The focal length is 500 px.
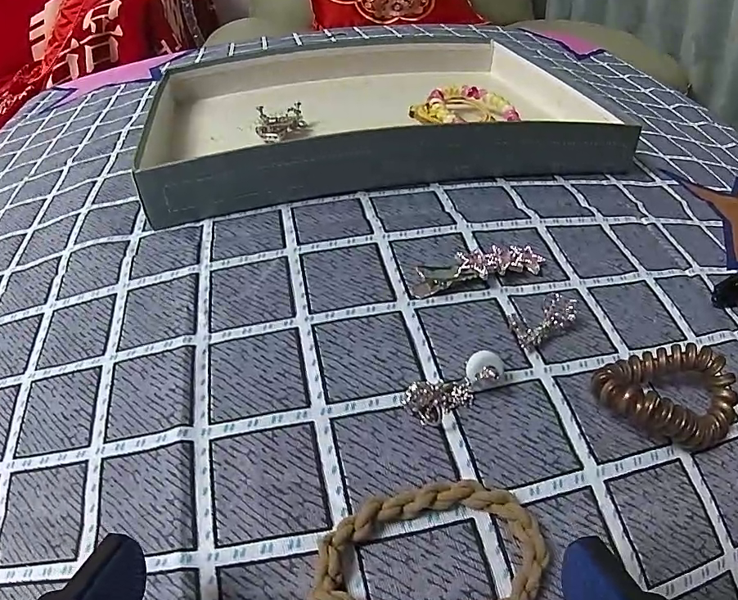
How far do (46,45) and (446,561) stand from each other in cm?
170.2

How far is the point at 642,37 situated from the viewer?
101.6cm

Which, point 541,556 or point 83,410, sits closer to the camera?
point 541,556

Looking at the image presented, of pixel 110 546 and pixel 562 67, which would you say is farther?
pixel 562 67

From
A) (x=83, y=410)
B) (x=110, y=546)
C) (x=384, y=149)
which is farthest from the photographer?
(x=384, y=149)

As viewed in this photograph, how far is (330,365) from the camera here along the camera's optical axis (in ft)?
0.574

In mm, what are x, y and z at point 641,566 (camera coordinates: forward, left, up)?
(117, -81, -73)

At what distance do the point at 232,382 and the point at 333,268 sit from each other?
69 millimetres

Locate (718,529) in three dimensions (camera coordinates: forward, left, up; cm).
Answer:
(12.3, -11.6, -6.8)

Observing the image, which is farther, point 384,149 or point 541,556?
point 384,149

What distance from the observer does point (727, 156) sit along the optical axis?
1.172ft

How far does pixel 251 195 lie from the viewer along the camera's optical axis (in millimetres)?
246

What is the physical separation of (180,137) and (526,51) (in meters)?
0.422

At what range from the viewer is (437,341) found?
18.2 centimetres

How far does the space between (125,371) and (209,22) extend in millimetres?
1578

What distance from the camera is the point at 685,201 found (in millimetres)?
275

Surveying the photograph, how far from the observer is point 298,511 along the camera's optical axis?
0.134 meters

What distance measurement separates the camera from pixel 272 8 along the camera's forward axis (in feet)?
3.772

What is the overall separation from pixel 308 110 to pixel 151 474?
283 mm

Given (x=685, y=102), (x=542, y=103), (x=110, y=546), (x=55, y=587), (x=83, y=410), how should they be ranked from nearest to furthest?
(x=110, y=546)
(x=55, y=587)
(x=83, y=410)
(x=542, y=103)
(x=685, y=102)

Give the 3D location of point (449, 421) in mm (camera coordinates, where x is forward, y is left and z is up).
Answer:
(156, -26, -38)

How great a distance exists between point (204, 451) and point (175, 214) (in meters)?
0.138

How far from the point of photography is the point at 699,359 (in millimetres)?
156
